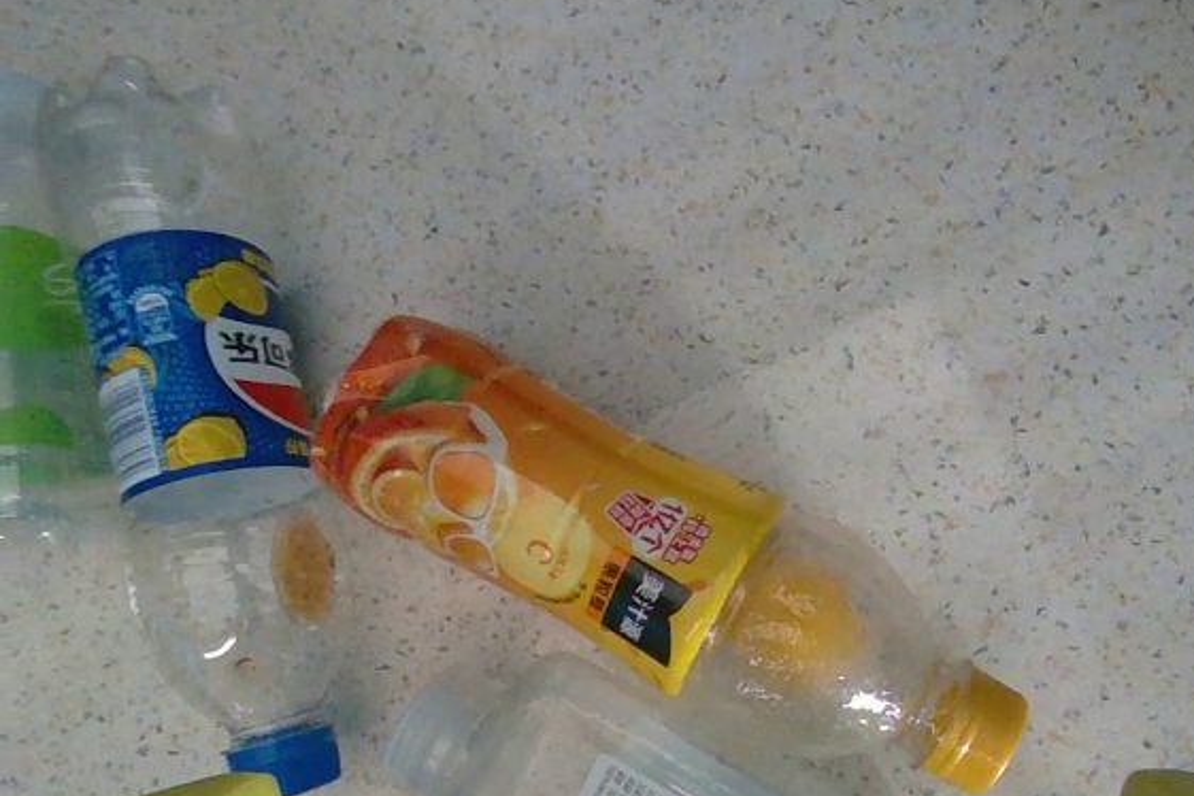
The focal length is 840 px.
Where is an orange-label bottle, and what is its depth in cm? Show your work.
Position in the image: (448, 441)
Edge pixels: (486, 578), (582, 407)
Apparent span = √((582 - 486)² + (578 - 407)²) = 196 px
True span ≈ 5.3 cm
Depth = focal length · true span / apparent span = 840 · 5.3 / 196 = 22.7 cm
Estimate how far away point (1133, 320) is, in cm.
25.1
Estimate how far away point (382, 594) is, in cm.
28.3
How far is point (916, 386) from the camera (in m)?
0.26
